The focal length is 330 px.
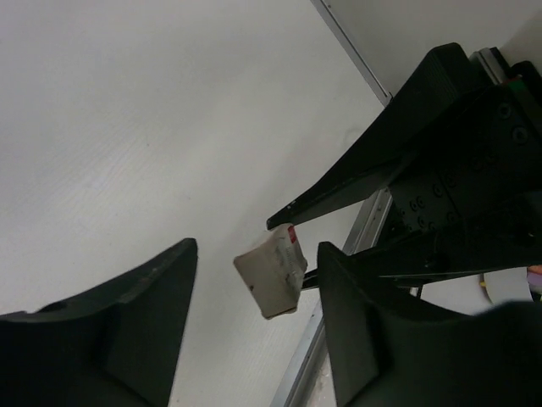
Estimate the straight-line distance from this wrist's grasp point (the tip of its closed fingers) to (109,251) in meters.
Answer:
0.204

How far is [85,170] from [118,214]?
1.92 inches

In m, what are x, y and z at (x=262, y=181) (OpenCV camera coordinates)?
(-0.007, -0.035, 0.415)

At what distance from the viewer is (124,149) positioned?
0.320m

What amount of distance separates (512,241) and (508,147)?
0.109ft

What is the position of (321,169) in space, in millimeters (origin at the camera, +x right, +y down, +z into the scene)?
(79, -58, 485)

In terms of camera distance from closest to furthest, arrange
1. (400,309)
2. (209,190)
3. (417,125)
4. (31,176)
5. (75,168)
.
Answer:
1. (400,309)
2. (417,125)
3. (31,176)
4. (75,168)
5. (209,190)

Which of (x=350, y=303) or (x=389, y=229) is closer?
(x=350, y=303)

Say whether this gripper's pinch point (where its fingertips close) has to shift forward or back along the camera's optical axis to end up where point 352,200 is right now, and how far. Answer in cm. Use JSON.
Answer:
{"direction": "forward", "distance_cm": 3.8}

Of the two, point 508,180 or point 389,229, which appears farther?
point 389,229

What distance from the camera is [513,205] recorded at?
0.106 m

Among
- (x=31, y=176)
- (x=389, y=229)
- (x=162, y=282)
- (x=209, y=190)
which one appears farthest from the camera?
(x=389, y=229)

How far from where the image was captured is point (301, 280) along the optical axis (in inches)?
6.30

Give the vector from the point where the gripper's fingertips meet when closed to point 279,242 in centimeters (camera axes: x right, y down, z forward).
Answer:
(1.1, -0.1, 0.5)

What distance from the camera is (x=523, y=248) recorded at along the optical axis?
0.346 feet

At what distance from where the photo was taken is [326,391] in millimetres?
427

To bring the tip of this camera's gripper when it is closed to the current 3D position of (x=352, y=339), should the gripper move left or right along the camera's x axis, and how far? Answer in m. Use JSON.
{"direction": "right", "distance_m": 0.027}

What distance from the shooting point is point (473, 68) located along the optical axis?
114 mm

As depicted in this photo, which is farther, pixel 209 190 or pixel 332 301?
pixel 209 190

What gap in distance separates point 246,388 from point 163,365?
29.7 cm

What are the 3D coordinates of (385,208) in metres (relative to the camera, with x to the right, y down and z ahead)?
(0.193, -0.001, 0.538)

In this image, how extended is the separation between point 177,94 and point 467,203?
1.029 ft

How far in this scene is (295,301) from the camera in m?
0.137

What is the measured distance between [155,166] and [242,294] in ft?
0.553

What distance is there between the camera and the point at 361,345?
77 mm

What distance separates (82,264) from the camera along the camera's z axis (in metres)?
0.284

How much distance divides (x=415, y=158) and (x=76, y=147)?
0.917 feet
